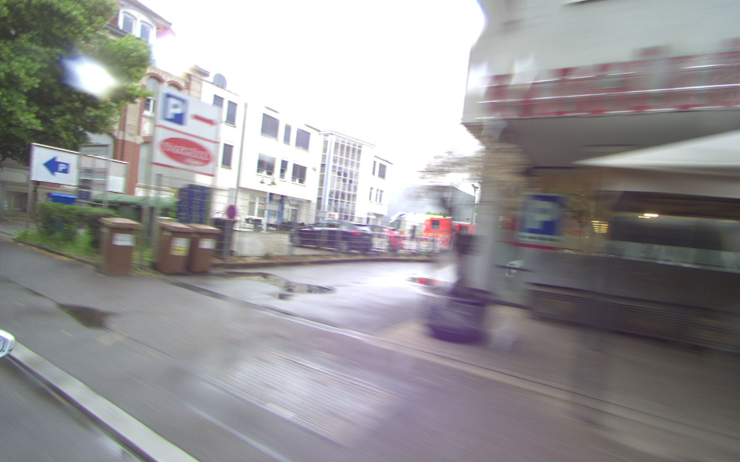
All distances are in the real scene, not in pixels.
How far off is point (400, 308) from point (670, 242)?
17.3 ft

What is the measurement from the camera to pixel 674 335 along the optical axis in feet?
22.0

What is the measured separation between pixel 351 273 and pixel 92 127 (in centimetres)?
1214

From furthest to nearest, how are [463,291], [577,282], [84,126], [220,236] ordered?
1. [84,126]
2. [220,236]
3. [577,282]
4. [463,291]

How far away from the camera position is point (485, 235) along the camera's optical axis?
6.03 m

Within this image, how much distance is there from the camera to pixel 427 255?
22507 millimetres

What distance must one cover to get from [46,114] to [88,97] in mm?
1511

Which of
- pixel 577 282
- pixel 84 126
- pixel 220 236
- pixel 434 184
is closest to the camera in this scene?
pixel 434 184

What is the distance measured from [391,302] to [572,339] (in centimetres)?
339

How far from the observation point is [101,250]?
8371 mm

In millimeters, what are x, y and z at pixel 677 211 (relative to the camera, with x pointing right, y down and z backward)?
(4033, -371, -5010)

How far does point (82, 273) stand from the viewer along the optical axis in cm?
730

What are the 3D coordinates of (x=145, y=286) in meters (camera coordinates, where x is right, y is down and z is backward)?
(-4.04, 0.77, -6.80)

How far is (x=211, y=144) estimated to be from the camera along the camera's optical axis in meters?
9.23

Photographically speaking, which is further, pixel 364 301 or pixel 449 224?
pixel 364 301

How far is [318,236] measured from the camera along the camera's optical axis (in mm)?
13363

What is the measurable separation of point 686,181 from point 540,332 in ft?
12.5

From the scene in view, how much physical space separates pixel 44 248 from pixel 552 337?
11320 mm

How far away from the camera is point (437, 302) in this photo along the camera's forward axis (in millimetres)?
5220

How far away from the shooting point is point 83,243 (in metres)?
8.81

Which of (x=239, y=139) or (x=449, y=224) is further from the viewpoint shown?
(x=239, y=139)

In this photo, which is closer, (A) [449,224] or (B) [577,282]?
(A) [449,224]

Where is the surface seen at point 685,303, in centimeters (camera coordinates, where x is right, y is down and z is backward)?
(507, 96, -614)
